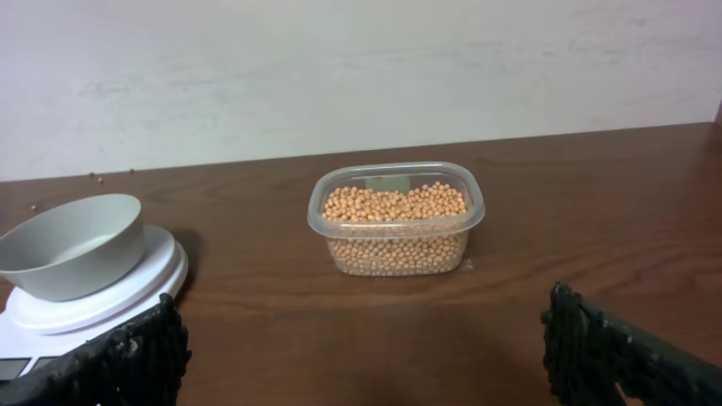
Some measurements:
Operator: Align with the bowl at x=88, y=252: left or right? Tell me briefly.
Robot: Left, I think.
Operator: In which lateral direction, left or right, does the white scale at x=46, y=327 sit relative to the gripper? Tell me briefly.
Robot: Looks like left.
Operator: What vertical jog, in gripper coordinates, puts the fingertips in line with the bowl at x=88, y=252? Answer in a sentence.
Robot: You'd move 8.6 cm down.
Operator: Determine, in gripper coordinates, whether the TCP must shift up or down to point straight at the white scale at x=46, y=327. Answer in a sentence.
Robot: It's down.
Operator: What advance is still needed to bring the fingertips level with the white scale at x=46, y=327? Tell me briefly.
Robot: Close to 14.9 cm.
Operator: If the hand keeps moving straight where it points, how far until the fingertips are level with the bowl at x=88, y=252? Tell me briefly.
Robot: Approximately 17.4 cm.
